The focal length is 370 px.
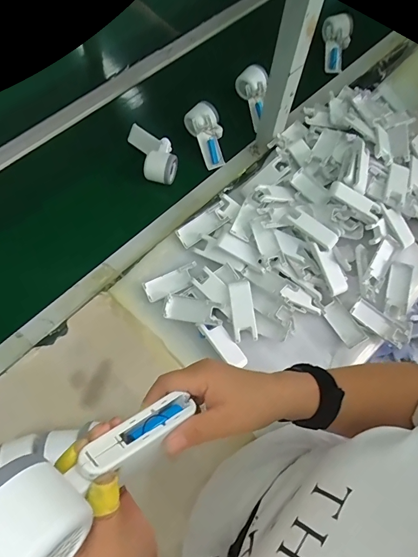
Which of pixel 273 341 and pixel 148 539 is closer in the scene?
pixel 148 539

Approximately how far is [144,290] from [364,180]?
0.440m

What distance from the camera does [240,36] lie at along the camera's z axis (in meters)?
0.966

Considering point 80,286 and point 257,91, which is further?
point 257,91

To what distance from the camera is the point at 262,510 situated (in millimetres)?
342

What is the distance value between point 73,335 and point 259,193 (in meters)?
0.416

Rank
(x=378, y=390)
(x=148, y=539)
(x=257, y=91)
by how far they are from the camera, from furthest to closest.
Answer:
(x=257, y=91) > (x=378, y=390) > (x=148, y=539)

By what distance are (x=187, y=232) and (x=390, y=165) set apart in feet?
1.304

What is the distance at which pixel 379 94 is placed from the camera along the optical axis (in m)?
0.787

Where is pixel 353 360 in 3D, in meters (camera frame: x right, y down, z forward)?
(0.246, 0.140, 0.633)

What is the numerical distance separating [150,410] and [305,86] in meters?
0.785

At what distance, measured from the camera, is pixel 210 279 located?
2.136 feet

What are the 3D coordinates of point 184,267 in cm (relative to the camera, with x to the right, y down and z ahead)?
(-4.5, -1.9, 67.3)

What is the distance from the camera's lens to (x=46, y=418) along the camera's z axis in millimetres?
587

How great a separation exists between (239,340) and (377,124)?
49.1 cm

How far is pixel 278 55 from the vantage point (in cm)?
58.8

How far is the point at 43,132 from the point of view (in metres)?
0.758

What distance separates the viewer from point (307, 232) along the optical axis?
0.651m

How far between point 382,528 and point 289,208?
544 millimetres

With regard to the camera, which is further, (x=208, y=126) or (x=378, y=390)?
(x=208, y=126)

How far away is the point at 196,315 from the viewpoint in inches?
24.46

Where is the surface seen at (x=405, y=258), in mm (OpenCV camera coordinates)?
(362, -36, 683)

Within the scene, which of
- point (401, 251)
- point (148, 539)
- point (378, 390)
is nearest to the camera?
point (148, 539)
